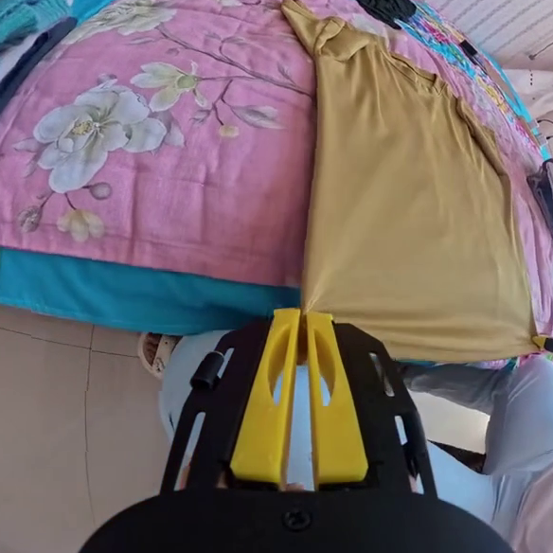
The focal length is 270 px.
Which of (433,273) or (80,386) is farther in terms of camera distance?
(80,386)

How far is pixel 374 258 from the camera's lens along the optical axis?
0.28 meters

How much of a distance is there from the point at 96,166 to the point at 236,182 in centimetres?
13.5

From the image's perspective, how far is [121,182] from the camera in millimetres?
216

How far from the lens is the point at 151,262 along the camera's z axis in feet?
0.75

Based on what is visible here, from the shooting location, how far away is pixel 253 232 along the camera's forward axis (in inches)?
9.88

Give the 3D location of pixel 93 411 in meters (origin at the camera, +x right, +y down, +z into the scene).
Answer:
(-0.567, 0.380, 0.637)

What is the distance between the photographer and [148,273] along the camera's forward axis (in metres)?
0.23

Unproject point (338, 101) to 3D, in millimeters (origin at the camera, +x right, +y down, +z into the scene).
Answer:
(77, -241, 319)

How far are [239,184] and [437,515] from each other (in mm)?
266

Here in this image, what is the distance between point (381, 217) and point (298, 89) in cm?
20.1

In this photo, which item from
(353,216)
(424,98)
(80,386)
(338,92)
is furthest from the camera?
(80,386)

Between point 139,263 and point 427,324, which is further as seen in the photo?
point 427,324

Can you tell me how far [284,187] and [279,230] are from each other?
4.6cm

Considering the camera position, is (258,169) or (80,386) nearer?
(258,169)

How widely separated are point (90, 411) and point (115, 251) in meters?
0.72

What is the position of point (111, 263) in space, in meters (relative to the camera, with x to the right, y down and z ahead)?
(-0.154, -0.015, 0.225)

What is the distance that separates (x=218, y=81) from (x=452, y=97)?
61.8 centimetres

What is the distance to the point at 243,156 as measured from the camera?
257 millimetres

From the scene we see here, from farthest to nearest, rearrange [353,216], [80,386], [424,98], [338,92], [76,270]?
[80,386]
[424,98]
[338,92]
[353,216]
[76,270]

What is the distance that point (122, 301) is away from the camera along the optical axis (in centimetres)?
24.8

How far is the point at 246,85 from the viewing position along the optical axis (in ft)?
0.91

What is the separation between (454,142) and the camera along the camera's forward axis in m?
0.43
